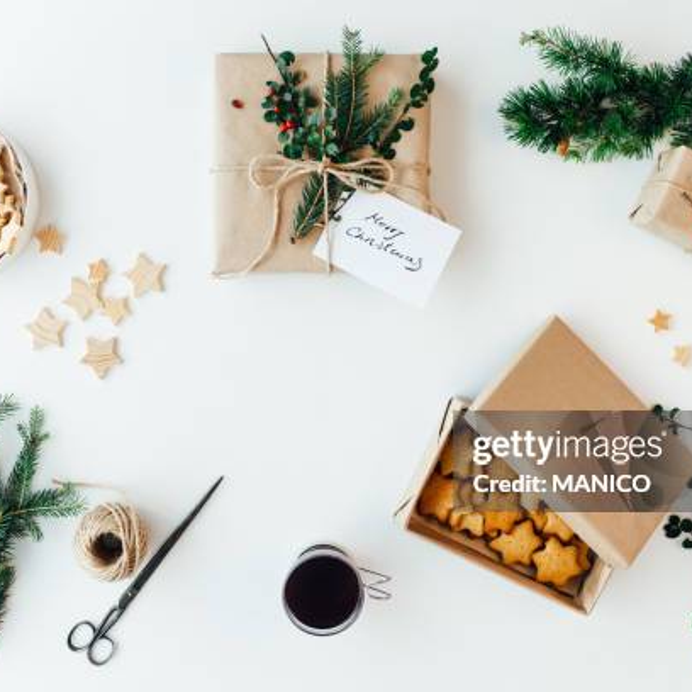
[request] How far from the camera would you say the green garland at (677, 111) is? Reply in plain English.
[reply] Roughly 88.5 cm.
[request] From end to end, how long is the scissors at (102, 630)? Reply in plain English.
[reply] 20.9 cm or so.
